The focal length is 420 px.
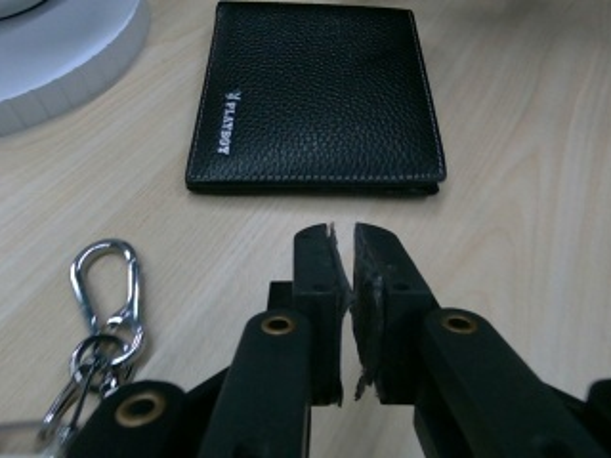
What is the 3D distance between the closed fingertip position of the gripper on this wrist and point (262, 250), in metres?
0.045

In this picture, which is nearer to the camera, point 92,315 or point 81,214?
point 92,315

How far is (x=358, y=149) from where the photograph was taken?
6.26 inches

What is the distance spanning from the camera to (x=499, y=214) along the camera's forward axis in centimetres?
16.3

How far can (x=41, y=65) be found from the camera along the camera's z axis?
0.180 meters

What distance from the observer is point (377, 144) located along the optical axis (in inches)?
6.30

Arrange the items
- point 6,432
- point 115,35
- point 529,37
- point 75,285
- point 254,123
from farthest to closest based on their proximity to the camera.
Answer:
point 529,37 > point 115,35 > point 254,123 > point 75,285 > point 6,432

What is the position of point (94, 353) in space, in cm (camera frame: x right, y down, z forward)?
(-6.2, 3.7, 12.1)

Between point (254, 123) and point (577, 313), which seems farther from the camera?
point (254, 123)

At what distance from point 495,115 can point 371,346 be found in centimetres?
16.0

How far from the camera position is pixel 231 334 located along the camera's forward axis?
13.2 centimetres

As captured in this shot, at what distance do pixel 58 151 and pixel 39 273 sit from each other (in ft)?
0.188

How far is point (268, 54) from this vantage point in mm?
188

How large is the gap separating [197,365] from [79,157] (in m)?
0.103

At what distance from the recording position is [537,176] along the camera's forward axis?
175 millimetres

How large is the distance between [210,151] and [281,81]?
0.154ft

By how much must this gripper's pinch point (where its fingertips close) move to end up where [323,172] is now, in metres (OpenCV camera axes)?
(-0.004, -0.028, 0.041)

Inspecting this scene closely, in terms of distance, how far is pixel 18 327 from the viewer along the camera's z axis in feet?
0.428

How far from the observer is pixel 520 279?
0.147 m

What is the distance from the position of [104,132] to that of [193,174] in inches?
2.18

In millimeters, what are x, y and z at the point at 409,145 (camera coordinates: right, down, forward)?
(40, -32, 159)

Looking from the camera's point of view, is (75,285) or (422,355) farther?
(75,285)

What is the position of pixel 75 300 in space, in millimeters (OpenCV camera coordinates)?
(-75, 24, 136)

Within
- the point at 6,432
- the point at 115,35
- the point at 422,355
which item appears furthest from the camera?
the point at 115,35

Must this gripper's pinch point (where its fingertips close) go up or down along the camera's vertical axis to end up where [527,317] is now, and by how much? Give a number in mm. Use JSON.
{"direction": "down", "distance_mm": 23}

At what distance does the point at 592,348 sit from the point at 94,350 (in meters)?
0.157

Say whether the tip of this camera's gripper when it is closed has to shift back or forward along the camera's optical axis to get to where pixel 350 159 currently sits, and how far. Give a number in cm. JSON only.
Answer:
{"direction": "forward", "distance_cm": 4.4}
